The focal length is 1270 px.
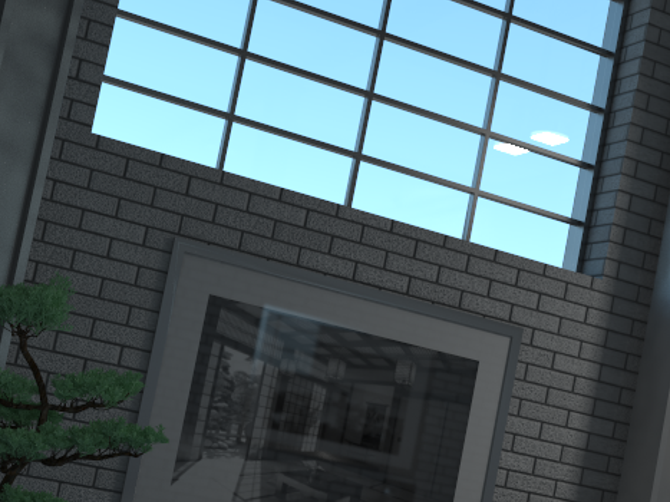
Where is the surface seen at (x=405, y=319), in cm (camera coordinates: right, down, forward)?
(27, 26, 487)

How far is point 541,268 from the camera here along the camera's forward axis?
17.0 feet

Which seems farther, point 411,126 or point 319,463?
point 411,126

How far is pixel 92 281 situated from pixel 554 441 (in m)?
2.00

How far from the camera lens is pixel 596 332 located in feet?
17.3

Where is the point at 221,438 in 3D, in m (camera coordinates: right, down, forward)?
(-0.41, 0.67, 4.51)

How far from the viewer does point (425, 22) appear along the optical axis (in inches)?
207

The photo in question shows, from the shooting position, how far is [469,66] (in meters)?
5.32

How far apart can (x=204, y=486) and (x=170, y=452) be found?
0.18 metres

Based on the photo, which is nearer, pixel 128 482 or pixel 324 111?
pixel 128 482

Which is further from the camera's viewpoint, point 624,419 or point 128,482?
point 624,419

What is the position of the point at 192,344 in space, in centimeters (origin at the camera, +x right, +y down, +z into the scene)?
(-50, 33, 449)

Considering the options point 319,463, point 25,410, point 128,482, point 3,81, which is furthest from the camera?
point 319,463

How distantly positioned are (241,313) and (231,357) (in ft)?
0.54

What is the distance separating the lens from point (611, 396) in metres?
5.29

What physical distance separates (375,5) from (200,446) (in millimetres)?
1909

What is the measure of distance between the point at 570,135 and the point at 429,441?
151 centimetres

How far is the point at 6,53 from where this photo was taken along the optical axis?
409 cm

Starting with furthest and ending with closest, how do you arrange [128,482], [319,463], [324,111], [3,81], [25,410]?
1. [324,111]
2. [319,463]
3. [128,482]
4. [3,81]
5. [25,410]

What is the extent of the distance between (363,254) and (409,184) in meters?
0.48

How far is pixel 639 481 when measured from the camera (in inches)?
199

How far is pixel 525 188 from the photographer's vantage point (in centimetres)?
541

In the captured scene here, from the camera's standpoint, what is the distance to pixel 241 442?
4.54m
